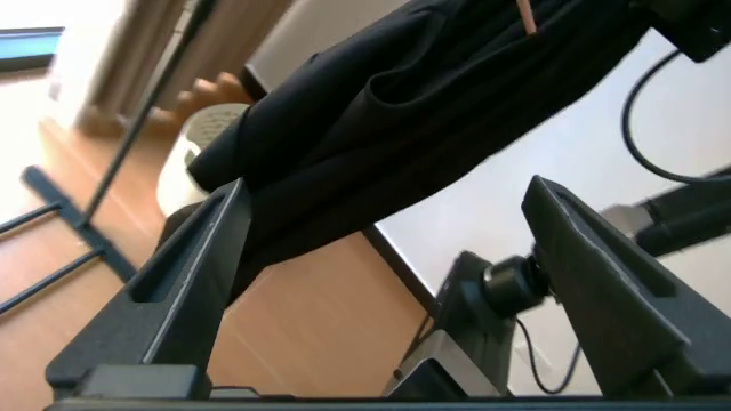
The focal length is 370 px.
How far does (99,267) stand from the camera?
39.47 inches

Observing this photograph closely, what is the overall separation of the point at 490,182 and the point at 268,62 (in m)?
1.106

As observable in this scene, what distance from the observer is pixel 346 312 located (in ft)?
5.002

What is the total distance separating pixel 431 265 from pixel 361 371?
60.3 cm

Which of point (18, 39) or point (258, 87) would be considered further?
point (258, 87)

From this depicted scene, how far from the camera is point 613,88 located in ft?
4.029

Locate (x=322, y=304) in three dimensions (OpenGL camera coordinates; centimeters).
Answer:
(-15.4, -39.2, -146.3)

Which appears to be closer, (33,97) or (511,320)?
(511,320)

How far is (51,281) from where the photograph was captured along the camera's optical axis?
0.916 metres

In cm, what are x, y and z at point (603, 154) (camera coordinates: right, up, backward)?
(87.0, 18.1, -131.9)

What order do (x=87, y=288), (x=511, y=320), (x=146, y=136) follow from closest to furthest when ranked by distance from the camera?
(x=511, y=320) < (x=87, y=288) < (x=146, y=136)

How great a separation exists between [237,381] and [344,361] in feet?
1.405

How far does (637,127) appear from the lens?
1.229 m

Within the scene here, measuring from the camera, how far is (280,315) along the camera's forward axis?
1319mm

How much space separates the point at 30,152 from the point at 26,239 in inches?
10.47

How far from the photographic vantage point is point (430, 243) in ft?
5.702

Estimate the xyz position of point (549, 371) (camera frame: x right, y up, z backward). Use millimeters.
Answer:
(891, -790, -1734)

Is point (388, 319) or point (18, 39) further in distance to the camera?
point (388, 319)

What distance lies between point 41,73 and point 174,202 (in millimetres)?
591

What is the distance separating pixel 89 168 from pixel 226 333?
65.6 cm

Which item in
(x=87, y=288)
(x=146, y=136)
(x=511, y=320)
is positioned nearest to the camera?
(x=511, y=320)

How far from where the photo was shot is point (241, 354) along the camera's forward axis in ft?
3.823

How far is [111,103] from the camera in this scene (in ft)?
3.702
